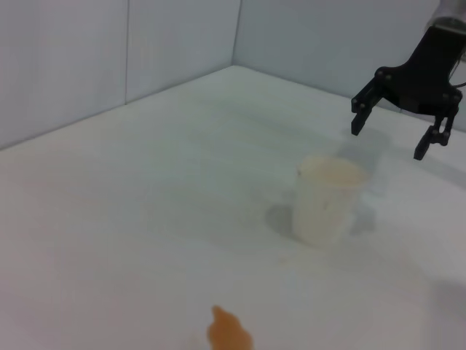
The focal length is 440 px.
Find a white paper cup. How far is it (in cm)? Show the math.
Pixel: (314, 225)
Opposite edges: (302, 241), (339, 159)
Size in pixels = √((339 − 302)² + (241 − 159)²) = 90 px
Real size ≈ 9.8 cm
Depth = focal length × real size / size in pixels = 440 × 9.8 / 90 = 47.9 cm
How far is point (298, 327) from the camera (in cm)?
37.5
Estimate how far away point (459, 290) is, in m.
0.451
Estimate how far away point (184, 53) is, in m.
0.833
